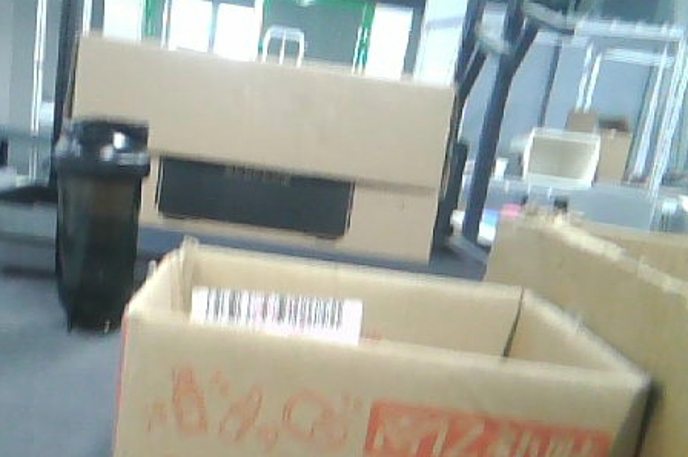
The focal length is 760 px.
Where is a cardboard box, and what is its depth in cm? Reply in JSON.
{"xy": [487, 417], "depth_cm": 30.2}
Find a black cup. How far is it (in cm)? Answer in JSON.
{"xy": [102, 158], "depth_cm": 70.1}
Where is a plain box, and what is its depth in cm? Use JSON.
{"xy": [370, 134], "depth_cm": 97.4}
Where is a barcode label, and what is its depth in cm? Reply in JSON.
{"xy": [334, 319], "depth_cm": 45.0}
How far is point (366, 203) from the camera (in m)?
0.99
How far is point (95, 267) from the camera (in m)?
0.76
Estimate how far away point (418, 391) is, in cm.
30.0
